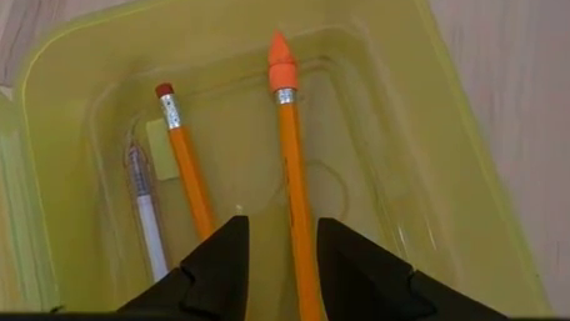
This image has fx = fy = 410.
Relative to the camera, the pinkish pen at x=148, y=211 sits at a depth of 14.9 cm.
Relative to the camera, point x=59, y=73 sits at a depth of 15.9 cm.
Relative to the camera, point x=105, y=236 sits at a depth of 15.0 cm.
